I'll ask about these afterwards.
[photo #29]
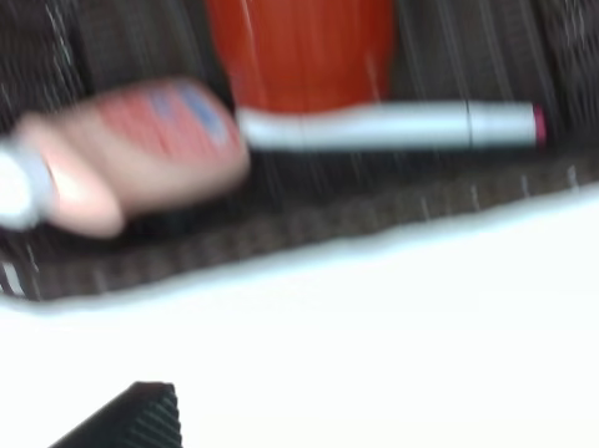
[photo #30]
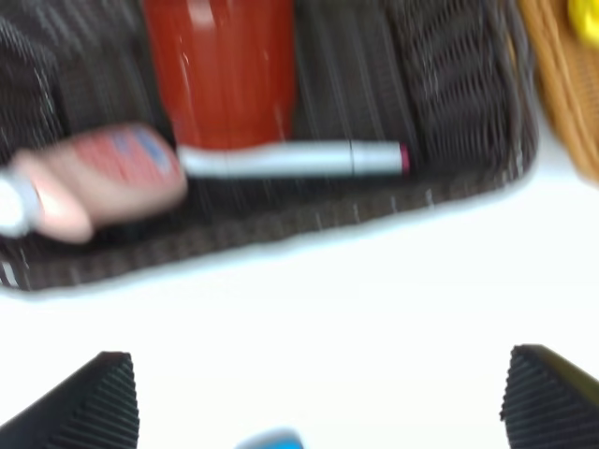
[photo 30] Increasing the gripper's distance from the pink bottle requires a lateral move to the right.
